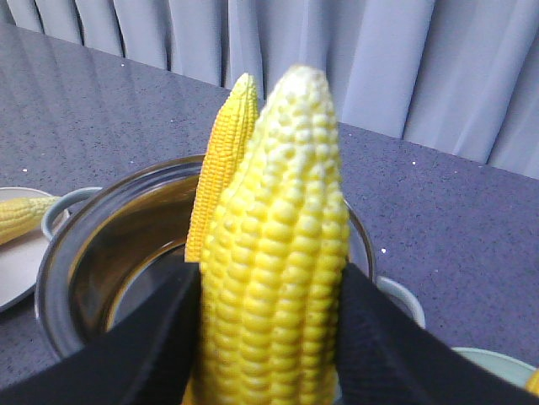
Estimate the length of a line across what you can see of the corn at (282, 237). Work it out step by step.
True size ≈ 3.7 cm
Edges: (209, 231), (347, 244)
Size in pixels = √((347 - 209)² + (244 - 231)²) = 139 px
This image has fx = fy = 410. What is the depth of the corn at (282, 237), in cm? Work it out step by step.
Depth = focal length × true size / size in pixels = 410 × 3.7 / 139 = 10.9 cm
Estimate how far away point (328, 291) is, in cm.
10.5
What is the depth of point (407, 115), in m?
0.625
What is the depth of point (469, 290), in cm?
43.3
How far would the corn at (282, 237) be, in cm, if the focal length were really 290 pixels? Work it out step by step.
Depth = focal length × true size / size in pixels = 290 × 3.7 / 139 = 7.7 cm
